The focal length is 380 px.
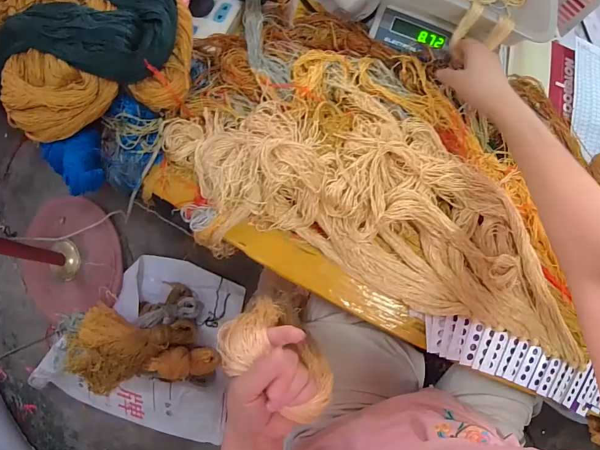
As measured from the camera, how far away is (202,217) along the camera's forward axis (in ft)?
1.462

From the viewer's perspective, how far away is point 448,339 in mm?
446

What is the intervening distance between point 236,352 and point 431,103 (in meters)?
0.354

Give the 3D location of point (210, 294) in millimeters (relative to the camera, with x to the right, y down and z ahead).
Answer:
(-242, 189, 993)

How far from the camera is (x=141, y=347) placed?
889 millimetres

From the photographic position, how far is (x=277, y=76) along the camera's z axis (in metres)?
0.455

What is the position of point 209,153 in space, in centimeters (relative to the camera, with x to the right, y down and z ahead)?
(-10.8, -8.0, 43.4)

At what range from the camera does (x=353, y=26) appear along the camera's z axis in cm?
47.5

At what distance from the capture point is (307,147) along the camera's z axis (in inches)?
16.10

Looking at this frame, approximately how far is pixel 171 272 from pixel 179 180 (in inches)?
23.89

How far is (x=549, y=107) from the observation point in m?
0.463

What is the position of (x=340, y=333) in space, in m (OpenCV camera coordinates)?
(0.055, 0.158, 0.535)

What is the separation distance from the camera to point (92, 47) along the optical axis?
0.318m

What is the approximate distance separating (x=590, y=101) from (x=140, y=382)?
1248 mm

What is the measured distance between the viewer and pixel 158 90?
1.237 ft

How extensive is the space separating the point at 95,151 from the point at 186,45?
7.07 inches

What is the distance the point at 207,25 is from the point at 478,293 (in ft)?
1.626
